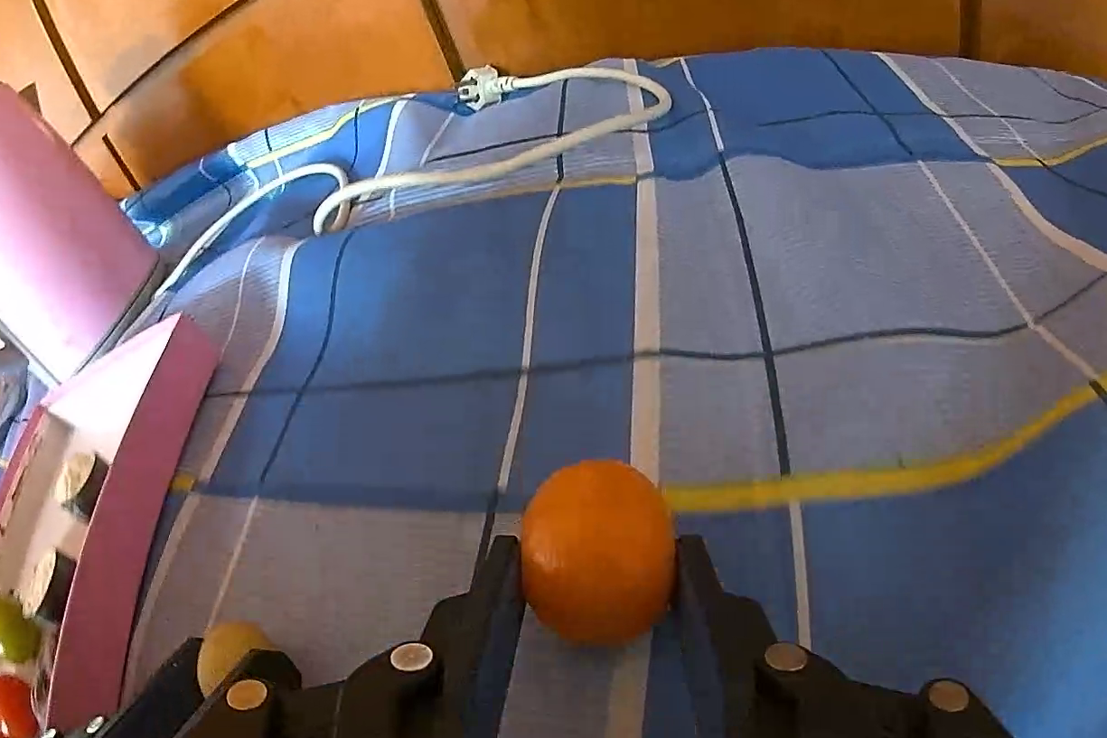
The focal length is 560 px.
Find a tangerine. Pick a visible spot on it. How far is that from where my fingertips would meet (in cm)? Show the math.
Where the fingertips would meet: pixel (600, 554), depth ≈ 12.9 cm
Tangerine: pixel (595, 524), depth ≈ 10.4 cm
Ahead = object depth − fingertip depth = 10.4 − 12.9 = -2.5 cm
Right of the fingertips ≈ -0.1 cm
Down from the fingertips ≈ -1.3 cm
Straight-line distance = √(ahead² + right² + down²) = √((-2.5)² + (-0.1)² + (-1.3)²) = 2.8 cm
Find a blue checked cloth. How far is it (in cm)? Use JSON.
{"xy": [971, 353], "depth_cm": 14.4}
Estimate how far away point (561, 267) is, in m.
0.20
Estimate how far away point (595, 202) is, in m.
0.23
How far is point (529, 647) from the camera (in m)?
0.12
